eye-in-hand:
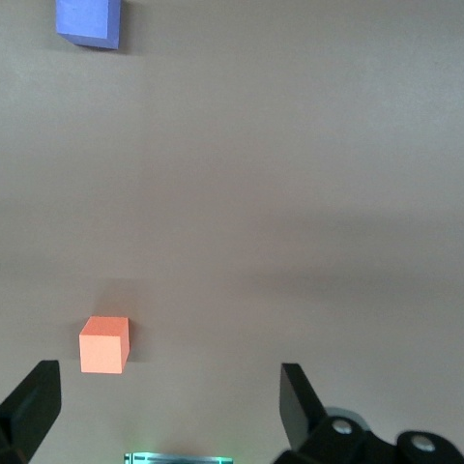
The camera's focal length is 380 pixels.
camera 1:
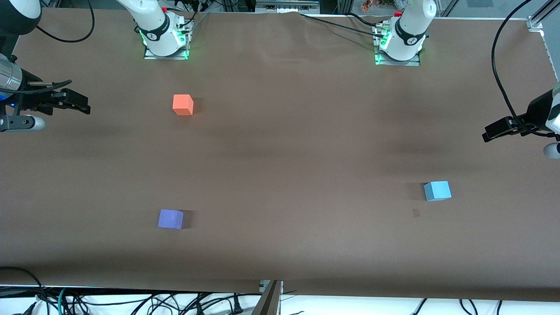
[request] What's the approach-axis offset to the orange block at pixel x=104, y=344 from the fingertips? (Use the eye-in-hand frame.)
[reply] 36.4 cm
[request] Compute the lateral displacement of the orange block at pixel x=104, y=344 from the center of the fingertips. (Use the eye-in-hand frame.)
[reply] Left 12.2 cm
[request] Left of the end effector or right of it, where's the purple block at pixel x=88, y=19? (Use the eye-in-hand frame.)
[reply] Left
